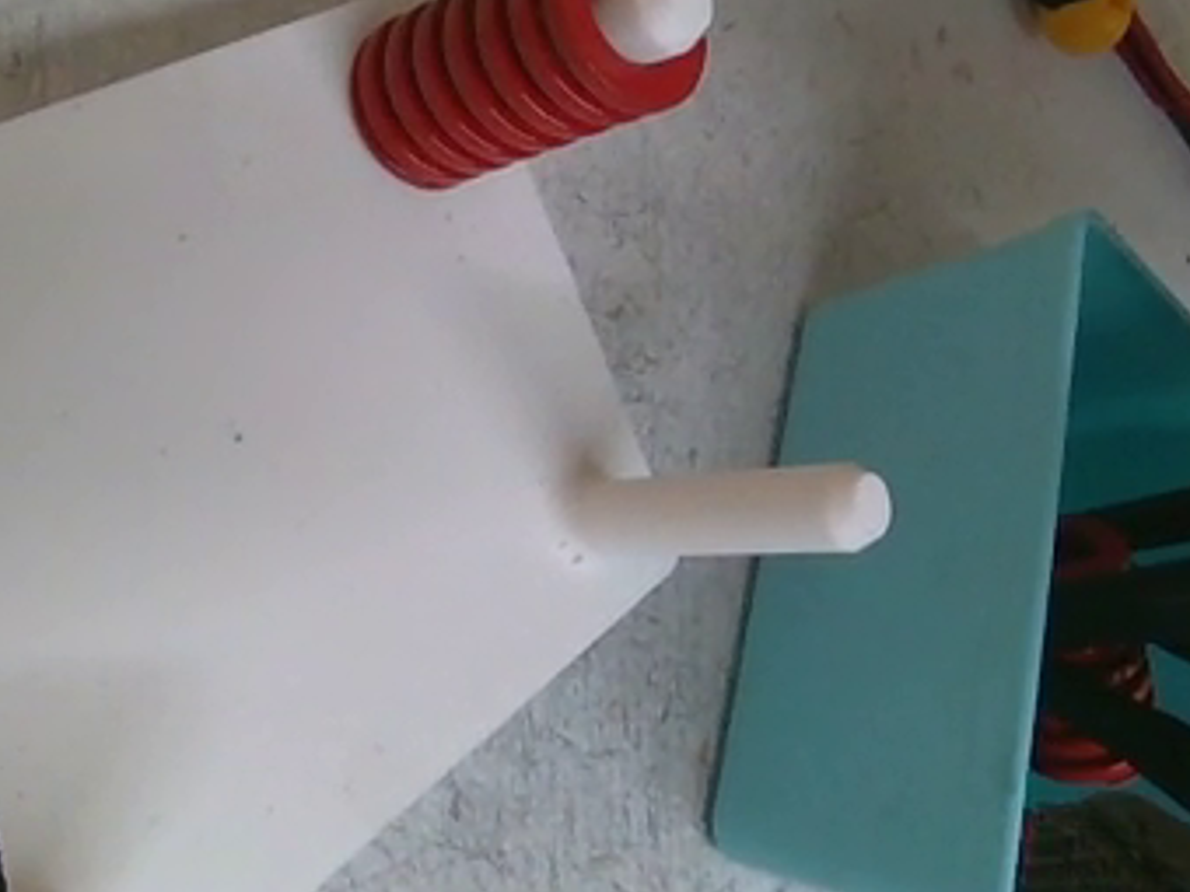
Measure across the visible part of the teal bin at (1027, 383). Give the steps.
Real span ≈ 14.7 cm
Opposite edges: (772, 870), (1119, 242)
Span in the image = √((1119 - 772)² + (870 - 242)²) = 717 px
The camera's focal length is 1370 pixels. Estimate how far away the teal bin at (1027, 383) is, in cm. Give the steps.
Distance from the camera = focal length · real span / span in the image = 1370 · 14.7 / 717 = 28.1 cm
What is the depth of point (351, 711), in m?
0.210
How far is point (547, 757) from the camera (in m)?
0.258
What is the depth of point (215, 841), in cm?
19.2
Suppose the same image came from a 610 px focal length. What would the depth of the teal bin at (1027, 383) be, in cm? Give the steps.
Distance from the camera = focal length · real span / span in the image = 610 · 14.7 / 717 = 12.5 cm
